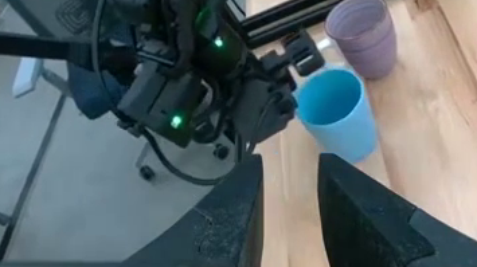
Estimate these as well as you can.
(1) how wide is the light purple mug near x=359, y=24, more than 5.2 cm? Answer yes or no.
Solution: yes
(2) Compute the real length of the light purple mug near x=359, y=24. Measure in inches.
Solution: about 4.6 in
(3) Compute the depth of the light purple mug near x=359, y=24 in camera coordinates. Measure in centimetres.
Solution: about 60.0 cm
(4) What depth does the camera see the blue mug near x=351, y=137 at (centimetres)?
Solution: about 51.8 cm
